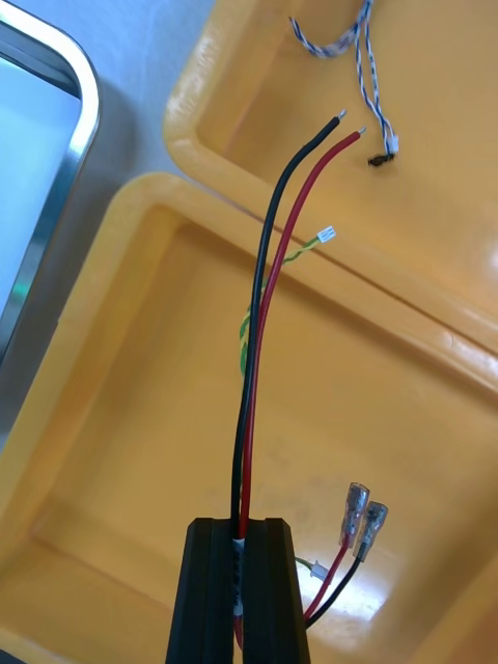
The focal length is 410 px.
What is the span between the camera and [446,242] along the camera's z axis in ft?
0.813

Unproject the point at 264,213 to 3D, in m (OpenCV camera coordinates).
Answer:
(0.011, -0.055, 0.192)

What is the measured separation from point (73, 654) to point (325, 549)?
7.10 inches

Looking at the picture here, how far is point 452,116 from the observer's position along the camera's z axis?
0.767 ft

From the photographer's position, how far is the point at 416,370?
0.264 meters

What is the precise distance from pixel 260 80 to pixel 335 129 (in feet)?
0.171

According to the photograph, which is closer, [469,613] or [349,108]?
[349,108]

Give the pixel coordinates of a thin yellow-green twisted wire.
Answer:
(244, 337)

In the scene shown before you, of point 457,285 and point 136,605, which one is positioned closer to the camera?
point 457,285

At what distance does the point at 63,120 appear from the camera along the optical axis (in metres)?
0.252

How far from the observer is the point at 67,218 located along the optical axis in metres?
0.265

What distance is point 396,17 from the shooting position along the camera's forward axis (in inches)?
8.91

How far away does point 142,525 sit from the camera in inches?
11.93

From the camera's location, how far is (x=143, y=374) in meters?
0.279

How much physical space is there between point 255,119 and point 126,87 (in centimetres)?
8.2

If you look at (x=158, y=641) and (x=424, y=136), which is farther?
(x=158, y=641)

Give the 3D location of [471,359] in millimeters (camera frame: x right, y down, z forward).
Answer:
(113, 14, 198)

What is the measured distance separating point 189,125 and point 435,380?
0.692 feet
